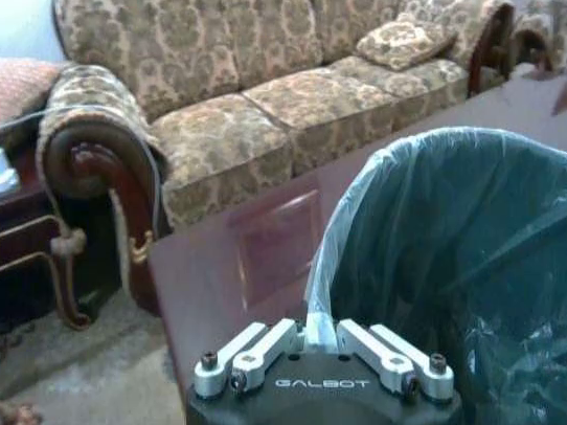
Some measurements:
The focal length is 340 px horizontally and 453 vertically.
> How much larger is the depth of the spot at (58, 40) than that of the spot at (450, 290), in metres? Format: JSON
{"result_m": 1.43}
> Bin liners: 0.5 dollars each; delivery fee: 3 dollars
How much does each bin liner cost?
Each bin liner costs 0.5 dollars.
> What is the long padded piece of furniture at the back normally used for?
Sitting and relaxing
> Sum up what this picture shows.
A gripper marked GALBOT is at the edge of a plastic-lined bin in a room with an ornate patterned sofa.
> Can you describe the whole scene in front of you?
My gripper is holding the rim of a bin lined with a thin, bluish-green plastic bag. Behind it is a shiny reddish-brown surface, and beyond that a patterned sofa with a matching cushion and carved dark wooden arms. On the left there is part of a dark wooden piece of furniture with gold trim, standing on a pale floor.
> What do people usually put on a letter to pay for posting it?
A postage stamp
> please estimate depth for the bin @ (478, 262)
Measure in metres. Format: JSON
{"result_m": 0.30}
